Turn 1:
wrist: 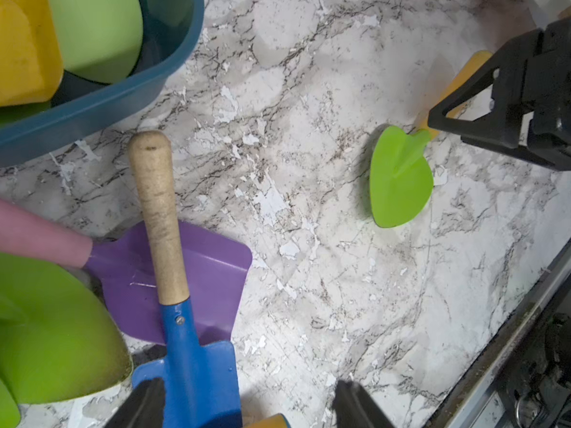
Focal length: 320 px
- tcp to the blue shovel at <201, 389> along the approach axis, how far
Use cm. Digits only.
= 6.7
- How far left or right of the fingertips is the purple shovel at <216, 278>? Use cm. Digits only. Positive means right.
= -2.1
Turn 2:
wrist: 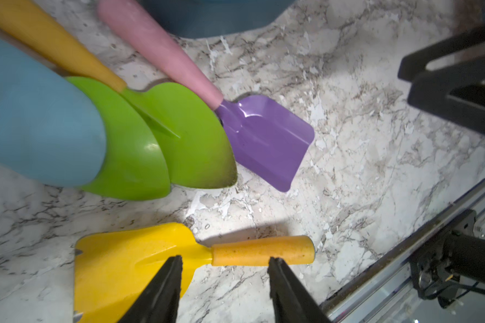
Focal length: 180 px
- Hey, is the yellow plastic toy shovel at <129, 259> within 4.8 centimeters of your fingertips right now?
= no
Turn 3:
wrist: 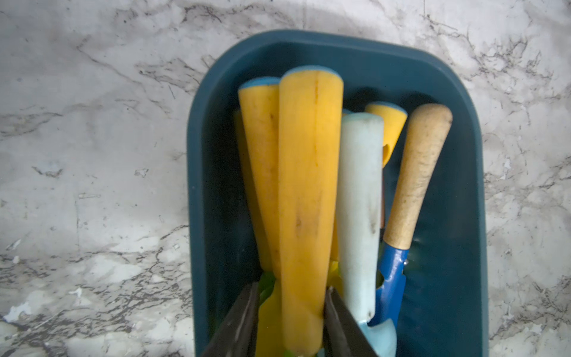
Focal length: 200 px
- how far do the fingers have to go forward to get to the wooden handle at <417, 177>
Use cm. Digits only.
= 5.3
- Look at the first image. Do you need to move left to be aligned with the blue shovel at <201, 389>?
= yes
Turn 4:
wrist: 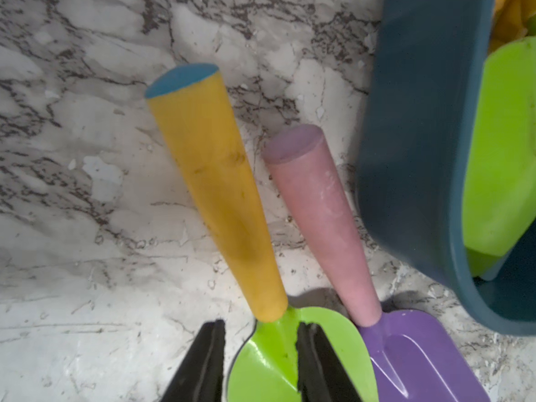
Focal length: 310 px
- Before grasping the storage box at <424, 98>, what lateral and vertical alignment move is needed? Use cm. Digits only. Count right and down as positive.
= (+6.2, -5.6)
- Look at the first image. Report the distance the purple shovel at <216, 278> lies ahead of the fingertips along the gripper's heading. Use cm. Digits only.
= 11.0
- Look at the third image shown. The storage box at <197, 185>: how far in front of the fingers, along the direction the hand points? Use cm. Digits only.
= 0.8
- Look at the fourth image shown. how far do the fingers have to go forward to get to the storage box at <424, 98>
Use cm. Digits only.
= 5.2
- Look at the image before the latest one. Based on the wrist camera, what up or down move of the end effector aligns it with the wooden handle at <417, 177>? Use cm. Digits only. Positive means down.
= -3.3
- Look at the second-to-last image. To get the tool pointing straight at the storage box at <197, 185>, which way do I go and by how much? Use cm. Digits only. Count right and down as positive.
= (-3.6, -5.1)
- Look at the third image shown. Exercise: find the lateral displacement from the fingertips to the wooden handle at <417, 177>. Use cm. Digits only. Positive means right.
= +8.2
